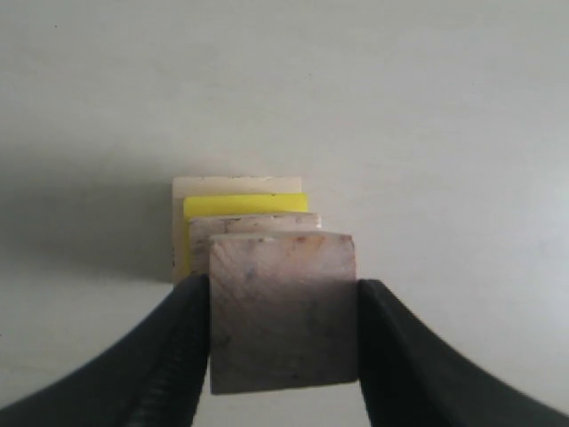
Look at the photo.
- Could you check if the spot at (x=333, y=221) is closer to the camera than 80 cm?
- yep
